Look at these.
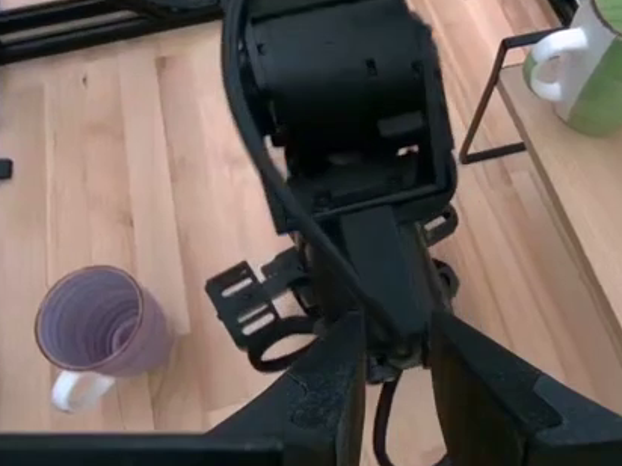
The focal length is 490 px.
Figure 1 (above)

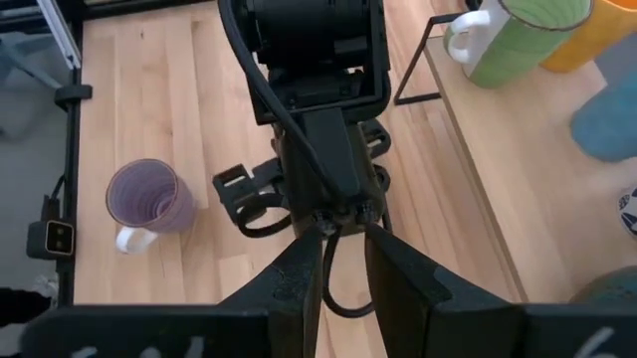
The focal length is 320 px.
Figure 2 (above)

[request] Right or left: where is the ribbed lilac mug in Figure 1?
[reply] left
